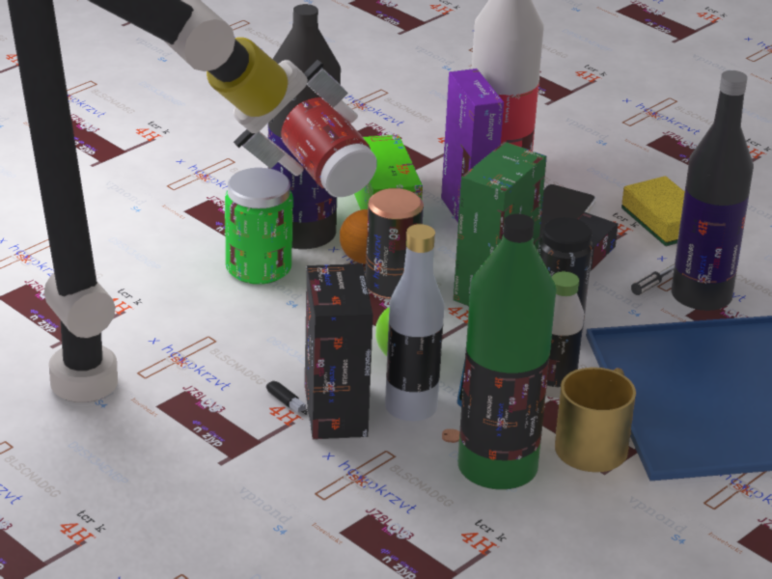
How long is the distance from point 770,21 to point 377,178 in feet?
2.881

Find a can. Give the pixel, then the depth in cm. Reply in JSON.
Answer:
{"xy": [389, 237], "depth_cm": 241.6}

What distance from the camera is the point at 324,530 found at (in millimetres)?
2110

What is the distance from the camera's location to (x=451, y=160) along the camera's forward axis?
2.607m

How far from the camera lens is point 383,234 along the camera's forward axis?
2.416 m

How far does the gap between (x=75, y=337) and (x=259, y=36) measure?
91.9 centimetres

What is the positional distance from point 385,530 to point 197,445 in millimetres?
244

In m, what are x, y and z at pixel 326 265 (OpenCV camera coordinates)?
(-0.065, -0.026, 2.225)

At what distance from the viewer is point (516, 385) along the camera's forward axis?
6.886 feet

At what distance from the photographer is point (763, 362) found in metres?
2.384

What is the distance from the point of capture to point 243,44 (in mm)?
2145

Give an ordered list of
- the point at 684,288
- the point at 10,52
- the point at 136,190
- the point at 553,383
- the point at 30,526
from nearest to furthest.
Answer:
1. the point at 30,526
2. the point at 553,383
3. the point at 684,288
4. the point at 136,190
5. the point at 10,52

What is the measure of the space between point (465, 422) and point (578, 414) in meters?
0.122

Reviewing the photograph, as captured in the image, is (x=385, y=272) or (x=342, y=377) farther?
(x=385, y=272)

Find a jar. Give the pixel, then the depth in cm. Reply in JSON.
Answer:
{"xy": [259, 226], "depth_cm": 243.1}

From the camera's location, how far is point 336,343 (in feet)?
7.103

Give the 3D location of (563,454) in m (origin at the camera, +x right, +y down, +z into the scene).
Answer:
(0.193, 0.180, 2.216)

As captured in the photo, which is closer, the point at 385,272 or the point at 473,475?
the point at 473,475

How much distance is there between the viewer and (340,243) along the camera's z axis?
2569 millimetres
